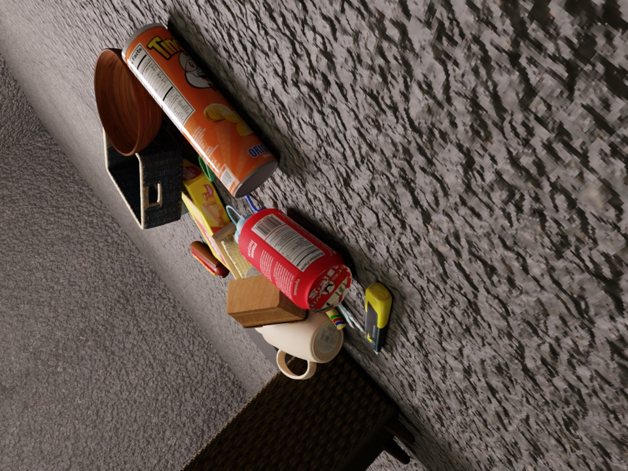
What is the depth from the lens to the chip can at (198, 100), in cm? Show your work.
Edges: (133, 33), (260, 184)
Physical span across the view ≈ 22.2 cm
Span in the image = sqrt((260 - 133)^2 + (184 - 33)^2) = 197 px
Focal length ≈ 600 px
Distance = focal length * physical span / span in the image = 600 * 22.2 / 197 = 67.6 cm
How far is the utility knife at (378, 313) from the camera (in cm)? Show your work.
Edges: (378, 281), (377, 353)
Physical span across the view ≈ 8.3 cm
Span in the image = sqrt((378 - 377)^2 + (353 - 281)^2) = 72 px
Distance = focal length * physical span / span in the image = 600 * 8.3 / 72 = 69.2 cm
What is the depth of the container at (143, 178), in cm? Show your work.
Edges: (161, 128), (160, 226)
Physical span across the view ≈ 16.0 cm
Span in the image = sqrt((161 - 160)^2 + (226 - 128)^2) = 98 px
Distance = focal length * physical span / span in the image = 600 * 16.0 / 98 = 98.0 cm
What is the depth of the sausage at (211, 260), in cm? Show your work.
Edges: (191, 242), (226, 277)
Physical span across the view ≈ 10.7 cm
Span in the image = sqrt((226 - 191)^2 + (277 - 242)^2) = 49 px
Distance = focal length * physical span / span in the image = 600 * 10.7 / 49 = 131.0 cm
